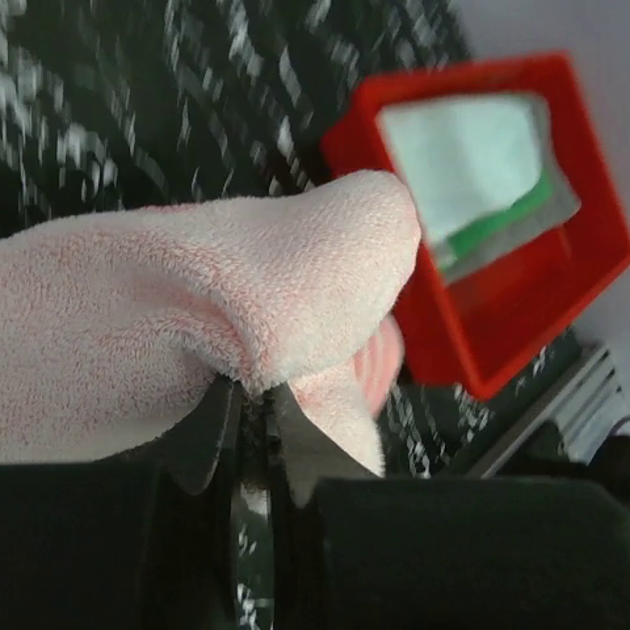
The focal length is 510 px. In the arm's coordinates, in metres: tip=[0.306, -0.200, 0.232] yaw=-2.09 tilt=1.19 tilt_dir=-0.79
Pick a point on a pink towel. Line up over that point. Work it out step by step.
Pink towel: at (68, 341)
Where the gripper would land: (63, 419)
Offset right in the image ≈ -0.047 m
Offset up in the image ≈ 0.012 m
Image right, in the arm's axes = (cos(yaw), sin(yaw)) = (cos(-2.09), sin(-2.09)) = (-0.496, -0.868)
Image up, in the arm's axes = (-sin(yaw), cos(yaw)) = (0.868, -0.496)
Move = offset right * image right + offset up * image up = -0.047 * (-0.496, -0.868) + 0.012 * (0.868, -0.496) = (0.034, 0.035) m
Goal = tip + move = (0.306, -0.200) + (0.034, 0.035) = (0.340, -0.165) m
Distance to move = sqrt(0.034^2 + 0.035^2) = 0.049 m
Already lined up (within 0.02 m)? 0.049 >= 0.02, so no
